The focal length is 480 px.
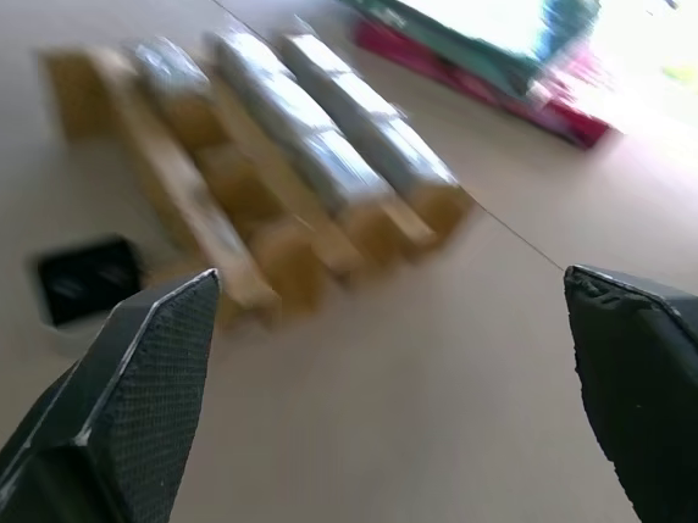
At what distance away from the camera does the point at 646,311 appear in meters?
0.073

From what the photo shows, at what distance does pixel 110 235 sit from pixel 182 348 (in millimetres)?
172

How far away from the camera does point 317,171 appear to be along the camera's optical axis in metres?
0.228

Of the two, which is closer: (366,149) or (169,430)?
(169,430)

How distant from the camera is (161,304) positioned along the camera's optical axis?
76mm

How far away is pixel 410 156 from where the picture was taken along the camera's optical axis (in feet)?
0.822

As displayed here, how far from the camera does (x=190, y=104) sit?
0.239 meters

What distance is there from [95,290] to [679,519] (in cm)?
20.0

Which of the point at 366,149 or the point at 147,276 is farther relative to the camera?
the point at 366,149

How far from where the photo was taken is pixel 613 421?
82mm

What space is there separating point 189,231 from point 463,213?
5.43 inches

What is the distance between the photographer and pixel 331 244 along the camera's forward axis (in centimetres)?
21.6

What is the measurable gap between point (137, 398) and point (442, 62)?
389mm

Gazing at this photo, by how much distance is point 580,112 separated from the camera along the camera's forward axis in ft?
1.252

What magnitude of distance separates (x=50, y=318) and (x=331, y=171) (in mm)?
133

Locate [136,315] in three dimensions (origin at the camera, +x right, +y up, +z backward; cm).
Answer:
(-3.2, -0.8, -7.2)

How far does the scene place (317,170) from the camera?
22.8cm

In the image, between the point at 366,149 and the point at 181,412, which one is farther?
the point at 366,149

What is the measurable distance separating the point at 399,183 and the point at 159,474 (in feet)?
0.665

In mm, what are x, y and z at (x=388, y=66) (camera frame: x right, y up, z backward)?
(33, 164, -400)

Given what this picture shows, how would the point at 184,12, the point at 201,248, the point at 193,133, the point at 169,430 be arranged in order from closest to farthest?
1. the point at 169,430
2. the point at 201,248
3. the point at 193,133
4. the point at 184,12

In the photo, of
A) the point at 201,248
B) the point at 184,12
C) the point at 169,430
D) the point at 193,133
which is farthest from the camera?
the point at 184,12

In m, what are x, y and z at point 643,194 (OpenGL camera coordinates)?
(0.238, 0.054, -0.389)
